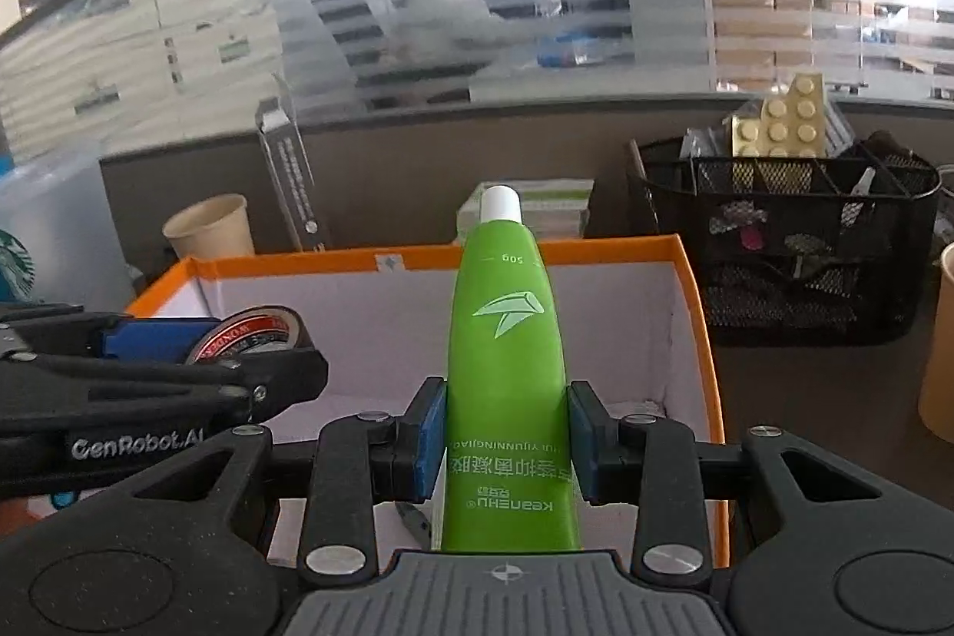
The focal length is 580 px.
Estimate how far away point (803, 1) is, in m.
0.330
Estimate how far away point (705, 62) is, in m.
0.372
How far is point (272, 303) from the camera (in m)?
0.313
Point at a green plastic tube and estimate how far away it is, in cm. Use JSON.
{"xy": [507, 359], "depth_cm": 13.8}
